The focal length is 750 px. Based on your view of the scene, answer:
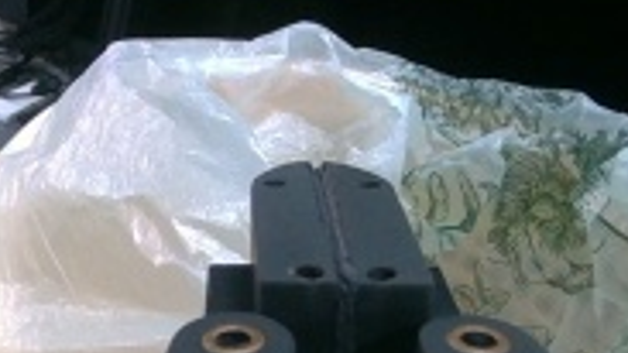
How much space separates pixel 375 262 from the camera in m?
0.092

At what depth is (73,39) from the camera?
2001mm

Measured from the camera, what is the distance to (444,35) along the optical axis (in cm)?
138.9

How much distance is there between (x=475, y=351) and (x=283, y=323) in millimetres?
22

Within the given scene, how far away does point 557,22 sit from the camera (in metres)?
1.261

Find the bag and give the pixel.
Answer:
[111,214]

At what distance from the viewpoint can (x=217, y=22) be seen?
169.9 centimetres

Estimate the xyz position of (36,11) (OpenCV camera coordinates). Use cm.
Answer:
(-71.5, -42.1, 191.8)

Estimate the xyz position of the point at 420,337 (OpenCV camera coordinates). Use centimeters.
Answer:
(1.1, 1.7, 8.0)

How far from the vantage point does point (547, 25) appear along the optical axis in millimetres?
1272

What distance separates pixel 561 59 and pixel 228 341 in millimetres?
1272

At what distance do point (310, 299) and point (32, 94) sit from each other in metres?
1.984

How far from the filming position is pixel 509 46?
1316mm

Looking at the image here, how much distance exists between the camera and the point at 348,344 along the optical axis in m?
0.087
